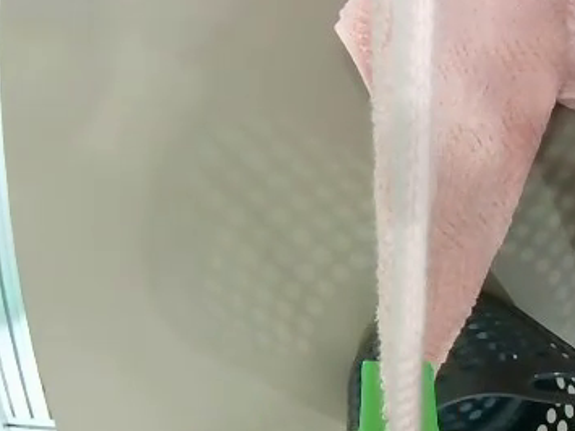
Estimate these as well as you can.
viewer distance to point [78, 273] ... 0.50 meters
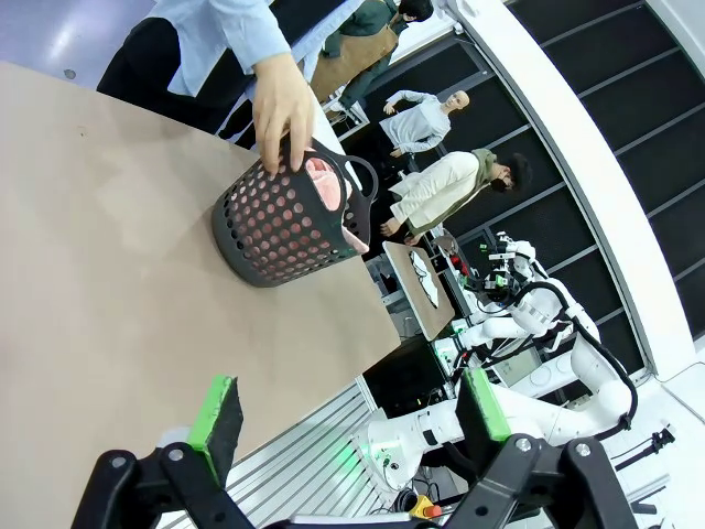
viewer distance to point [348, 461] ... 0.92 meters
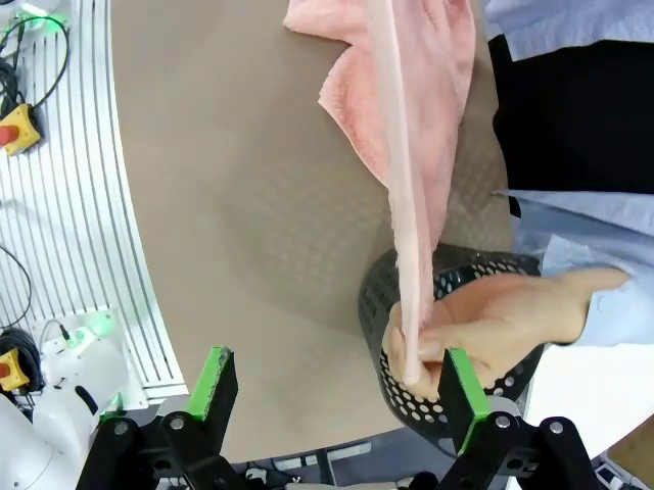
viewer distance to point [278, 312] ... 0.55 meters
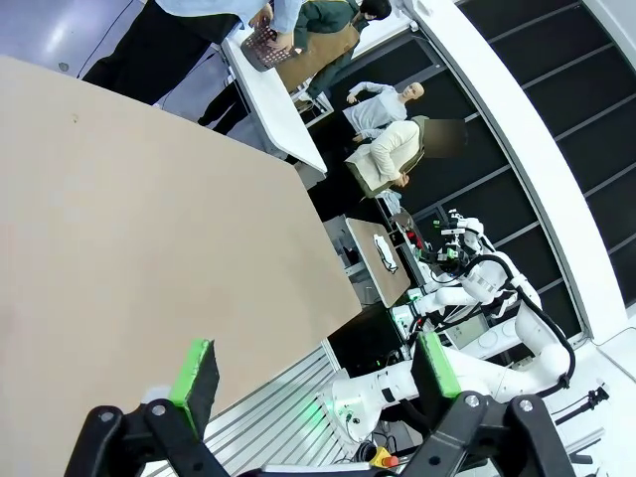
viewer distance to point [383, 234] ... 3.00 meters
